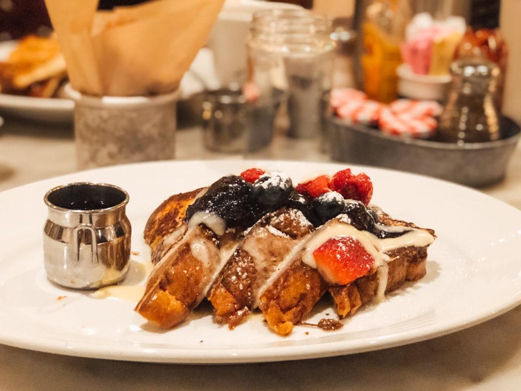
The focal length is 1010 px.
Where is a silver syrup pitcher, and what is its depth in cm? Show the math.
Position in the image: (87, 235)
Edges: (86, 288), (88, 183)
Span in the image = √((88 − 86)² + (288 − 183)²) = 105 px
Real span ≈ 6.5 cm
Depth = focal length × real span / span in the image = 1010 × 6.5 / 105 = 62.5 cm
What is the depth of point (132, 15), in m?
0.809
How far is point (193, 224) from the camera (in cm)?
62.3
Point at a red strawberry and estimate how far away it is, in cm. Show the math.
Position in the image: (342, 260)
Edges: (315, 259), (374, 260)
Span in the image = √((374 − 315)² + (260 − 259)²) = 59 px
Real span ≈ 3.6 cm
Depth = focal length × real span / span in the image = 1010 × 3.6 / 59 = 61.6 cm
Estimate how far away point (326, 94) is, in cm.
100.1
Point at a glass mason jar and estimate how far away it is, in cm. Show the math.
Position in the image: (292, 65)
Edges: (279, 8), (310, 137)
Span in the image = √((310 − 279)² + (137 − 8)²) = 133 px
Real span ≈ 12.7 cm
Depth = focal length × real span / span in the image = 1010 × 12.7 / 133 = 96.4 cm
